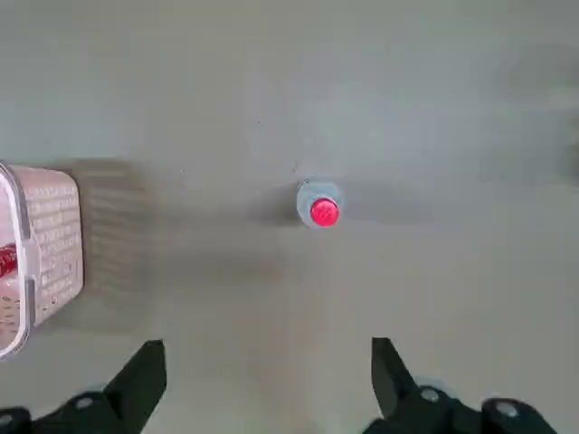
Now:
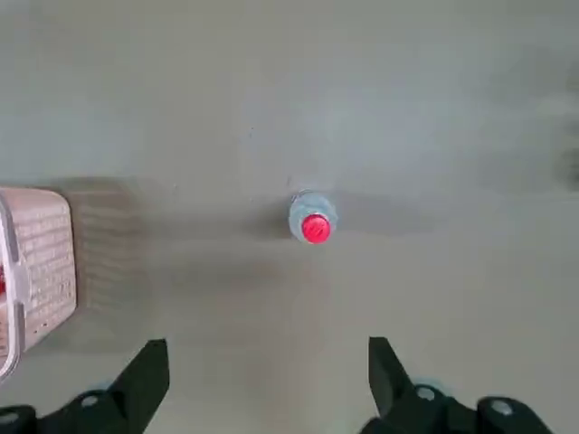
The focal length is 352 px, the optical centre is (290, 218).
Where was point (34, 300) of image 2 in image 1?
[44, 277]
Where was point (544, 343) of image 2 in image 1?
[541, 334]
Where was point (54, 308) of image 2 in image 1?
[62, 287]
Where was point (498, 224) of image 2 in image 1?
[501, 216]
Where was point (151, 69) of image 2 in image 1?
[162, 52]
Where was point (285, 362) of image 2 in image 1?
[287, 346]
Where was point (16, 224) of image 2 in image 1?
[28, 202]
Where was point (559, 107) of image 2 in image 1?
[566, 101]
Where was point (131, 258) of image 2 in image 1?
[138, 240]
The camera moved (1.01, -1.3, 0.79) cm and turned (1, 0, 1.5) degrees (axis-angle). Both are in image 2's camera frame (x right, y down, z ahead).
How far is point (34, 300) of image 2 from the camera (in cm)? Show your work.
In image 1: (44, 277)
Lens distortion: small
Without the rotation = (44, 277) rotated by (-1, 0, -1.5) degrees = (45, 290)
Disparity in x = 45 - 34 = 11 px
Pixels from centre = 45 - 290 = -245 px
Depth = (focal length * move right - pixels from centre * move ahead) / disparity = (352 * 1.01 - (-245) * 0.79) / 11 = (355.52 - (-193.55)) / 11 = 549.07 / 11 = 49.9 cm
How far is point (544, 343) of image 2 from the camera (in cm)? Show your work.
In image 1: (541, 334)
Lens distortion: small
Without the rotation = (541, 334) rotated by (-1, 0, -1.5) degrees = (545, 334)
Disparity in y = 334 - 343 = -9 px, too small to triangulate
Estimated depth ≈ 61.4 cm
